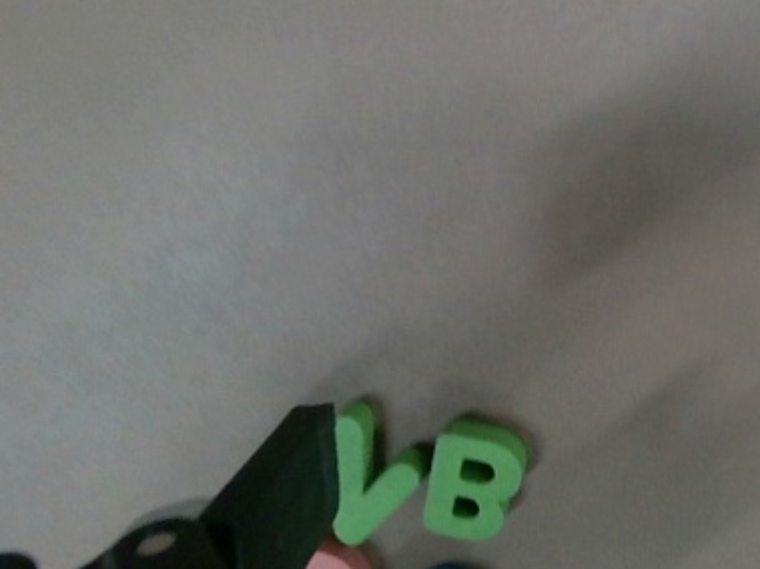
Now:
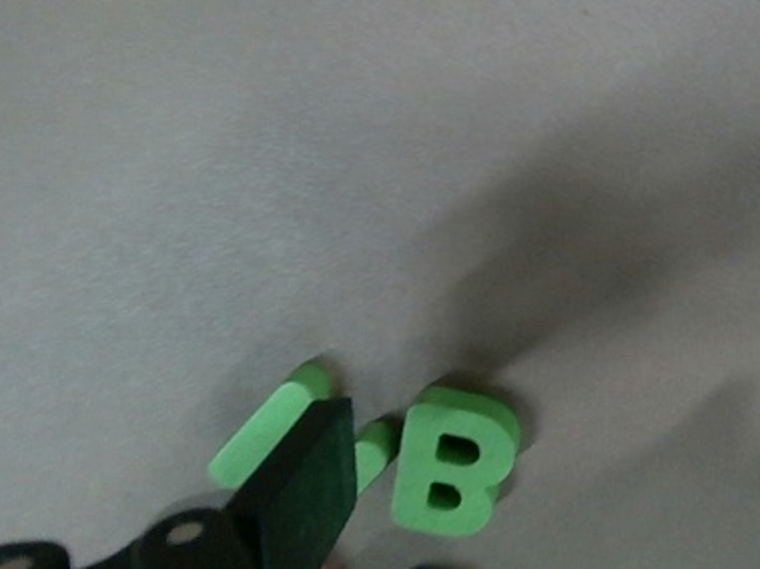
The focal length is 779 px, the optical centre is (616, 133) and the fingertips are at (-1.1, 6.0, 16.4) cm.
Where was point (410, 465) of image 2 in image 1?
[438, 483]
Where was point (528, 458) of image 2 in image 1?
[533, 477]
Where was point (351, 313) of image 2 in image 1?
[392, 347]
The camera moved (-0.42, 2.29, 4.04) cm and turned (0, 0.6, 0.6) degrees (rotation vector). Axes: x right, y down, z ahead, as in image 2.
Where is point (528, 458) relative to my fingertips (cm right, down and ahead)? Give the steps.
Match in image 1: (533, 477)
Lens distortion: small, but the point shifts too little to triangulate reliably
Estimated depth ≈ 17.6 cm
Right of the camera = (x − centre x) × depth / focal length = (528 − 616) × 17.6 / 779 = -2.0 cm
Down from the camera = (y − centre y) × depth / focal length = (458 − 133) × 17.6 / 779 = 7.3 cm
From the fingertips = (right, down, depth) − fingertips = (-2.0, 7.3, 17.6) − (-1.1, 6.0, 16.4) = (-0.9, 1.3, 1.2) cm
Between the fingers? maybe
